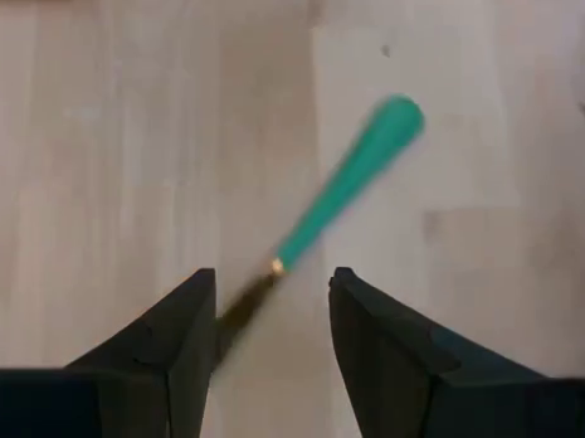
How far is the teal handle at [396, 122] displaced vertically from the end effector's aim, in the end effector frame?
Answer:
up: 2.9 cm
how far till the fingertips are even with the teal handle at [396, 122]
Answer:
roughly 10.2 cm
